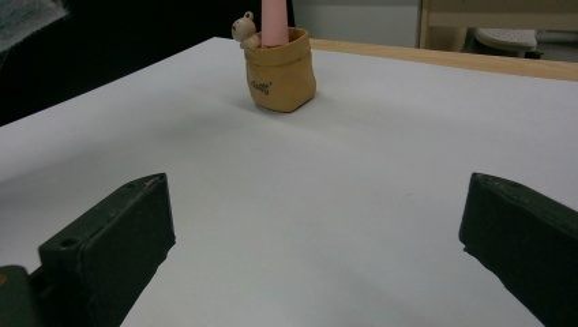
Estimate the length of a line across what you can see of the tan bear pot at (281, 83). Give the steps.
Physical size: about 7.4 cm
Edges: (276, 46), (286, 112)
Apparent size = sqrt((286 - 276)^2 + (112 - 46)^2) = 67 px
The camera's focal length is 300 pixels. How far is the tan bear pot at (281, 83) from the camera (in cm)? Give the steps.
Distance from the camera = focal length * physical size / apparent size = 300 * 7.4 / 67 = 33.1 cm
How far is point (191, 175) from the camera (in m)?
0.289
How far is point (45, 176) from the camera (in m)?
0.339
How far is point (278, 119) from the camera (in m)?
0.342
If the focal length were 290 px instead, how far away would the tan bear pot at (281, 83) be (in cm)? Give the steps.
Distance from the camera = focal length * physical size / apparent size = 290 * 7.4 / 67 = 32.0 cm
